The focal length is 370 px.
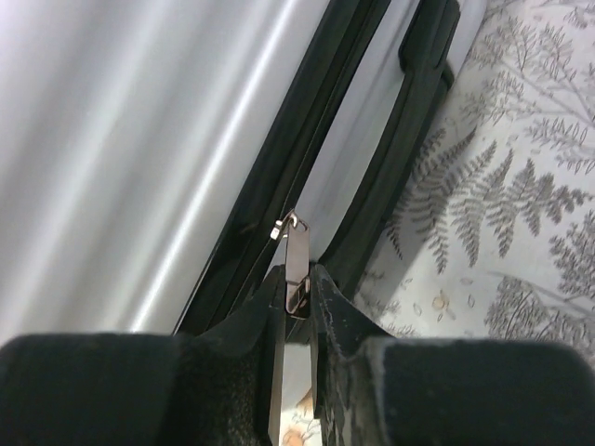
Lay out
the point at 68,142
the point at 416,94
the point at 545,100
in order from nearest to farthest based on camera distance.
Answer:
the point at 68,142 → the point at 416,94 → the point at 545,100

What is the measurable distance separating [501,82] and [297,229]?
194 mm

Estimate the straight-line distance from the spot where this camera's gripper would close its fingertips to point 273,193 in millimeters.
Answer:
36

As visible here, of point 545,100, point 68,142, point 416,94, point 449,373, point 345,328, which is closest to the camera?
point 449,373

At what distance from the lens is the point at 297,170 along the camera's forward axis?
0.165 meters

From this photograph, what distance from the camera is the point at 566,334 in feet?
0.591

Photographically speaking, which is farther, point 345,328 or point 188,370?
point 345,328

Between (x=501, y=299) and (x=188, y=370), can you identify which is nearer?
(x=188, y=370)

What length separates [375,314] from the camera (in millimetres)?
250

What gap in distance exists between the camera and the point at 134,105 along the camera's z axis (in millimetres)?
117

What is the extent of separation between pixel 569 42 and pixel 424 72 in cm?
10.7

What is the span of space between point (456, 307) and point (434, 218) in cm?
6.0

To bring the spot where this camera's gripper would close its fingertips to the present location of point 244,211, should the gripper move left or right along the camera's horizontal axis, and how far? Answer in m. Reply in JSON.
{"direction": "left", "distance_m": 0.023}

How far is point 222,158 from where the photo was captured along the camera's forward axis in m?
0.138

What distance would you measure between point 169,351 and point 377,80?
0.658 feet

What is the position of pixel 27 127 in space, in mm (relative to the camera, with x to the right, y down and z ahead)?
(-80, -29, 106)

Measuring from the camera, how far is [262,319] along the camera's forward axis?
89 millimetres

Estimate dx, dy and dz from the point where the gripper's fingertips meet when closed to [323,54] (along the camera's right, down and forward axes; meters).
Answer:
(0.010, -0.093, 0.006)

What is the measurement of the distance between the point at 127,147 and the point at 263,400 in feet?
0.304

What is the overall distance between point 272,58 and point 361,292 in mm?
175

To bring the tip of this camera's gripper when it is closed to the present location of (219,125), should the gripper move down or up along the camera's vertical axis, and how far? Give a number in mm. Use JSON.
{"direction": "up", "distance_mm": 56}

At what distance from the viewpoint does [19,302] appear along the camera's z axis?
0.376 ft

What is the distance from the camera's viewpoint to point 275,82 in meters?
0.144

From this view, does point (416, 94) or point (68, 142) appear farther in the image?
point (416, 94)

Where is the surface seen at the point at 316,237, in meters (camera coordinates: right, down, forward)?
(0.008, 0.005, 0.192)

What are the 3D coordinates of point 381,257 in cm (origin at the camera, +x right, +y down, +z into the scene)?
(5.8, 2.2, 26.1)

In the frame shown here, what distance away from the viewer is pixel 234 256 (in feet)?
0.509
